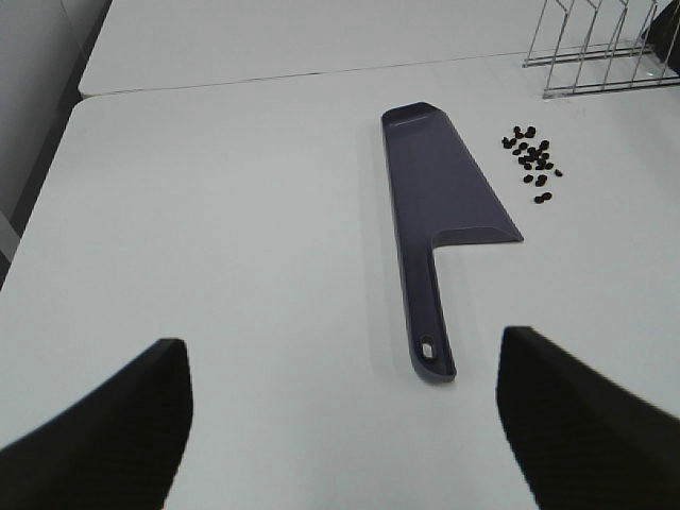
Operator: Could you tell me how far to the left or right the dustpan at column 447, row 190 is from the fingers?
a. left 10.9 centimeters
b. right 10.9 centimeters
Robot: b
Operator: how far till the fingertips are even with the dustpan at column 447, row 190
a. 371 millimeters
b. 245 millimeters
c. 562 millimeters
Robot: a
